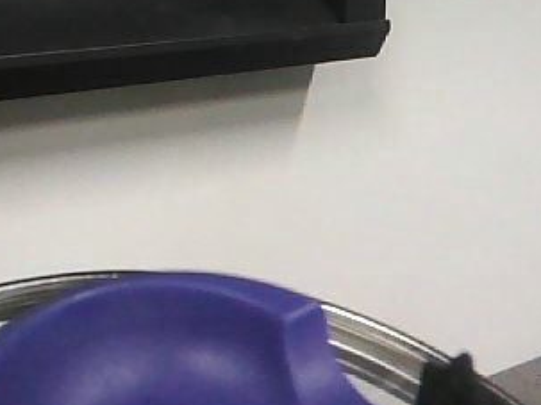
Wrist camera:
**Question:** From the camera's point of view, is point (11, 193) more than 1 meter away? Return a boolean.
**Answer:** False

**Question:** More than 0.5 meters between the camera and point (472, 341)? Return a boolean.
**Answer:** True

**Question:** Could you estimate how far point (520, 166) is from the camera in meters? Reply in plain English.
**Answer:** Point (520, 166) sits about 0.758 meters away.

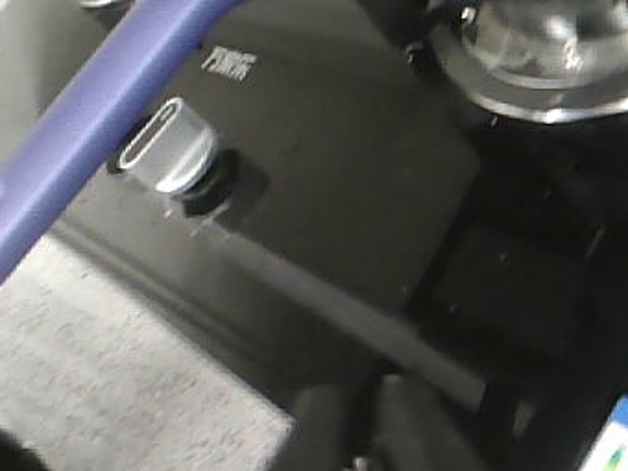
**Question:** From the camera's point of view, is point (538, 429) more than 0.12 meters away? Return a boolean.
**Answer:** True

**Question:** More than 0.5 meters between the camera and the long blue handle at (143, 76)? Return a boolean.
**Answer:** False

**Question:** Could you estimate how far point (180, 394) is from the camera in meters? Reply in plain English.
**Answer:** Point (180, 394) sits about 0.409 meters away.

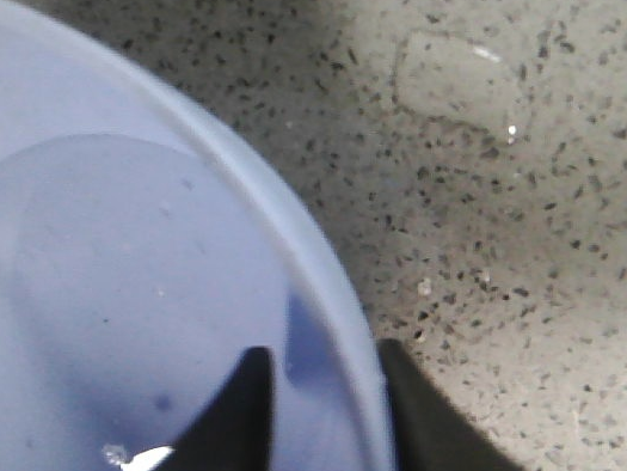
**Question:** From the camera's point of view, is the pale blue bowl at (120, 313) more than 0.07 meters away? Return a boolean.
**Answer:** True

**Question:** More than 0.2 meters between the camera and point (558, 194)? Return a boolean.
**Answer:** False

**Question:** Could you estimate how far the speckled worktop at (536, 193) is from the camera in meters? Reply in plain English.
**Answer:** The speckled worktop at (536, 193) sits about 0.130 meters away.

